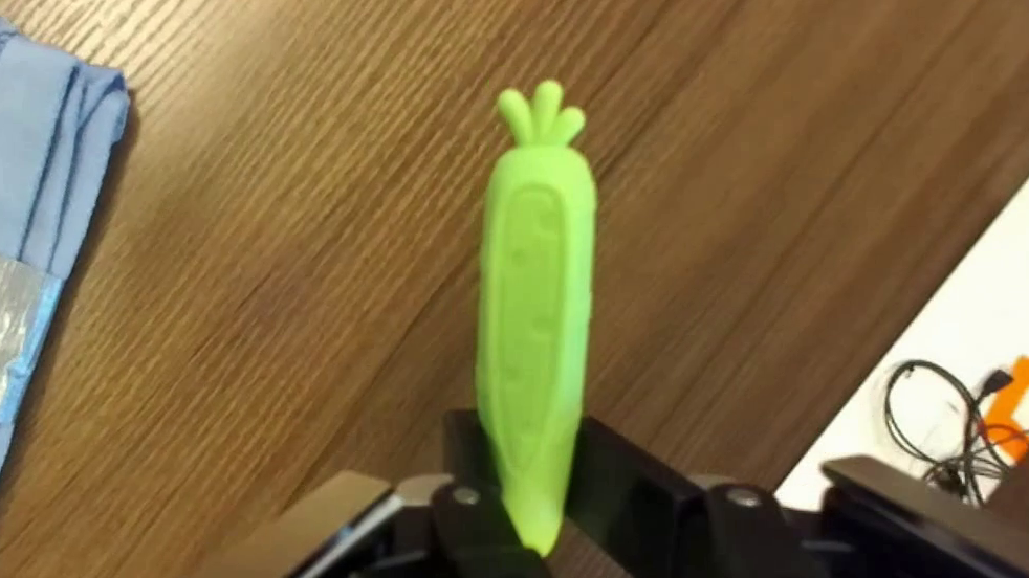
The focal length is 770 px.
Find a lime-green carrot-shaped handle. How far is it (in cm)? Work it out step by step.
Pixel: (537, 304)
Edge pixels: (478, 314), (590, 321)
Size in pixels = sqrt((590 - 478)^2 + (321 - 314)^2) = 112 px
Physical size ≈ 2.1 cm
Distance from the camera = focal length * physical size / size in pixels = 770 * 2.1 / 112 = 14.4 cm
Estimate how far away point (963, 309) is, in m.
0.31
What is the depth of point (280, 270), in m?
0.25
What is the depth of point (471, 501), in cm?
12.4
